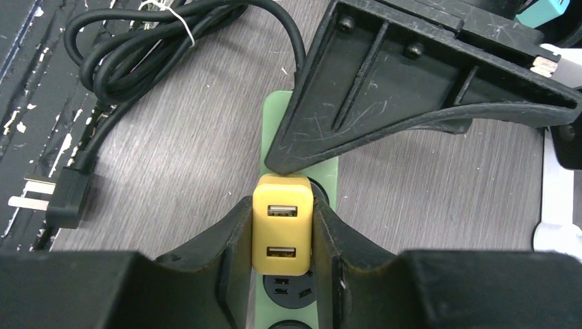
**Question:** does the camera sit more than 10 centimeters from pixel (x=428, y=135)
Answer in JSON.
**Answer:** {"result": true}

